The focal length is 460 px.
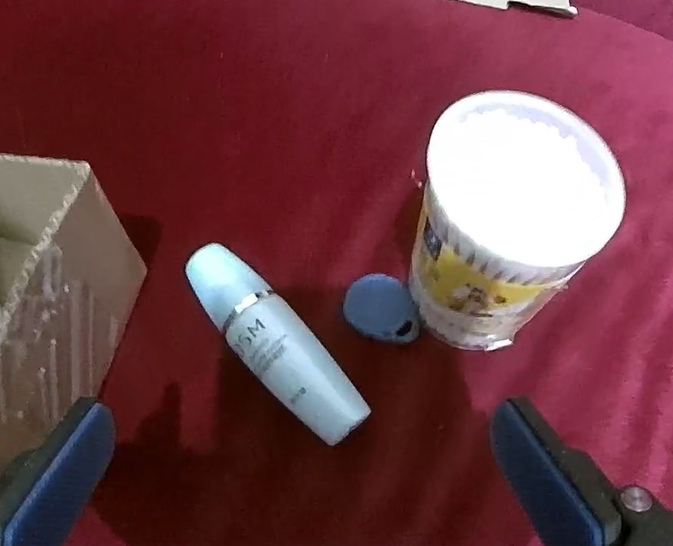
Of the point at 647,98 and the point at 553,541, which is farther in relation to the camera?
the point at 647,98

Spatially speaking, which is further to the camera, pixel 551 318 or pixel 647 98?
pixel 647 98

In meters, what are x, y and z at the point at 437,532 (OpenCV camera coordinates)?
(0.038, 0.093, 0.146)

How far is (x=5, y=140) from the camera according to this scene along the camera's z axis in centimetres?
23.6

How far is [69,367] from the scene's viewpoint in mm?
140

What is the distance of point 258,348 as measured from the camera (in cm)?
15.7

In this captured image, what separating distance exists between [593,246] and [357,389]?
10.0 cm

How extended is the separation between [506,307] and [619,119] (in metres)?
0.201

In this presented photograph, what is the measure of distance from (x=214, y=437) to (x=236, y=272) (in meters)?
0.063

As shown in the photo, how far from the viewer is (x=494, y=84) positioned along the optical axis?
0.258 meters

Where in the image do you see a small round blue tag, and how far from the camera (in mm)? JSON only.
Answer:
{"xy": [379, 312], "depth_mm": 184}

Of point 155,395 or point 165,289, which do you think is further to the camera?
point 165,289

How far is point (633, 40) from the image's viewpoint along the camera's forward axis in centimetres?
30.9

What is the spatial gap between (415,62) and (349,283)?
6.31 inches

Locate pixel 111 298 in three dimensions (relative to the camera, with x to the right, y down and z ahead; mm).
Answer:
(-86, 10, 164)

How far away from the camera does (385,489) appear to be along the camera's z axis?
15.4 centimetres

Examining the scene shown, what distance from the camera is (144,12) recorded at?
0.307 metres

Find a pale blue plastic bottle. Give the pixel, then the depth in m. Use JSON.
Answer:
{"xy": [277, 344], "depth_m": 0.156}

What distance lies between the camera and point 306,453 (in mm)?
159
